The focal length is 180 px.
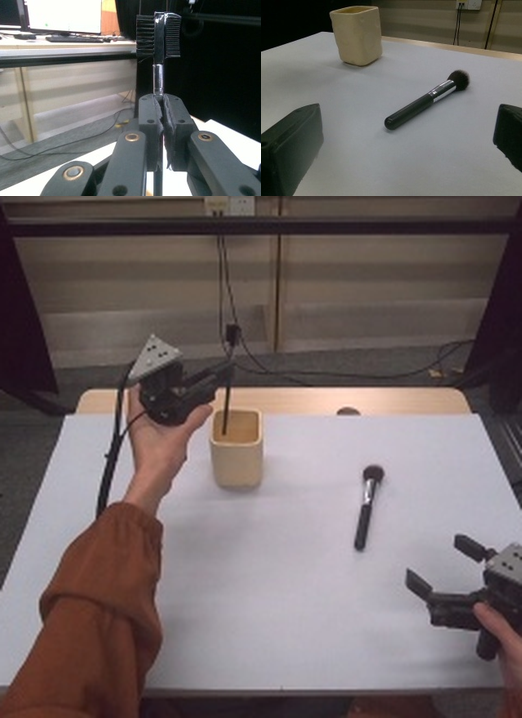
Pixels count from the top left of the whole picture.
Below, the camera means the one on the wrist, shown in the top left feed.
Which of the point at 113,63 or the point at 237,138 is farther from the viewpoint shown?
the point at 113,63

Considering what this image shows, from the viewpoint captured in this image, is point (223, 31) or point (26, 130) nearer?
point (223, 31)

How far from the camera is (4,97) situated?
1.16 meters

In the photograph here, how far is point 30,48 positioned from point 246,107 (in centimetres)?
135.6

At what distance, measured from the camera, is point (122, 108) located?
6.782ft

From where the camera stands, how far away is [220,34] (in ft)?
3.48

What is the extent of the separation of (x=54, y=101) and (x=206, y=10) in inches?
50.18

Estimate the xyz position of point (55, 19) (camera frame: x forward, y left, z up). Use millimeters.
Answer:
(1490, 616, 647)

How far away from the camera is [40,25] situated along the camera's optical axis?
1.44 m

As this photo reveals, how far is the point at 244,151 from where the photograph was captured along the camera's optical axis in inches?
17.11

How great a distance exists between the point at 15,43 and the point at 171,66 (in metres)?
1.04

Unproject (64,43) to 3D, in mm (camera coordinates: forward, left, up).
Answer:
(1299, 468, 389)

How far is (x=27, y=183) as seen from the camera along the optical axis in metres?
0.34

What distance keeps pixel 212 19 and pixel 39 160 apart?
1486mm

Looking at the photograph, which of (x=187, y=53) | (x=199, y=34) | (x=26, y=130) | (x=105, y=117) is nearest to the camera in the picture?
(x=199, y=34)

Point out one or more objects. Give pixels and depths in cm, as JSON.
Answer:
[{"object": "comb-brush", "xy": [158, 34], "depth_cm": 11.4}]

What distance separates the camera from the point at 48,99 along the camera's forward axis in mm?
1365

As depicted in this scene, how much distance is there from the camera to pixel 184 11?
1.26m
